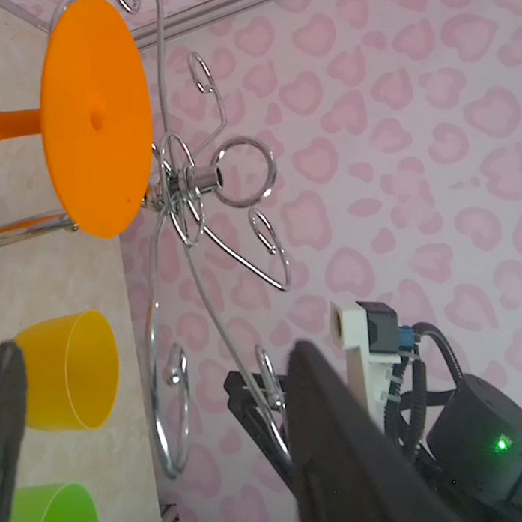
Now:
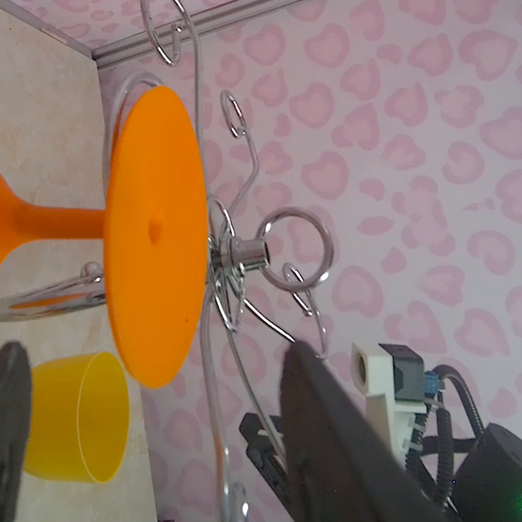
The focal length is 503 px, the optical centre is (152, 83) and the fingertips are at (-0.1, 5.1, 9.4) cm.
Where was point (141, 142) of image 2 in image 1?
[77, 40]
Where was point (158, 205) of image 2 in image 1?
[99, 99]
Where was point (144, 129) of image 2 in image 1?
[80, 29]
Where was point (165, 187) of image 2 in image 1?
[105, 83]
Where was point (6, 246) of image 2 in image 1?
out of view
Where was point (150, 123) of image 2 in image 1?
[87, 24]
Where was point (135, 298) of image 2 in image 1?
[78, 175]
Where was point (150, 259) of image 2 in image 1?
[93, 144]
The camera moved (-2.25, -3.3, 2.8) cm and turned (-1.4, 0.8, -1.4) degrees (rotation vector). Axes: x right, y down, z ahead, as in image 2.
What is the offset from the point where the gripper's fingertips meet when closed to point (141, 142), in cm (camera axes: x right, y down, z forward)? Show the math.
Match in image 1: (77, 40)
Lens distortion: small
With the camera's turn undone = (77, 40) rotated by (1.4, -0.8, 1.4) degrees = (71, 26)
Disparity in y = 26 - 142 = -116 px
Pixels from centre = 26 - 83 = -57 px
Depth = (focal length × move down - pixels from centre × move ahead) / disparity = (503 × (-3.3) - (-57) × 2.8) / (-116) = (-1659.9 - (-159.6)) / (-116) = -1500.3 / (-116) = 12.9 cm
Right of the camera = (x - centre x) × depth / focal length = (141 - 152) × 12.9 / 503 = -0.3 cm
Down from the camera = (y - centre y) × depth / focal length = (142 - 83) × 12.9 / 503 = 1.5 cm
Offset = (right, down, depth) - fingertips = (-0.3, 1.5, 12.9) - (-0.1, 5.1, 9.4) = (-0.2, -3.6, 3.5) cm
Between the fingers? no
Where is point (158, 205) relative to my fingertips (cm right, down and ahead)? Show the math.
Match in image 1: (99, 99)
Lens distortion: small
With the camera's turn undone = (99, 99) rotated by (1.4, -0.8, 1.4) degrees = (92, 85)
Disparity in y = 85 - 205 = -120 px
Pixels from centre = 85 - 83 = 2 px
Depth = (focal length × move down - pixels from centre × move ahead) / disparity = (503 × (-3.3) - 2 × 2.8) / (-120) = (-1659.9 - 5.6) / (-120) = -1665.5 / (-120) = 13.9 cm
Right of the camera ≈ 0.2 cm
Down from the camera ≈ 3.2 cm
Offset = (right, down, depth) - fingertips = (0.2, 3.2, 13.9) - (-0.1, 5.1, 9.4) = (0.3, -1.9, 4.5) cm
Between the fingers? no
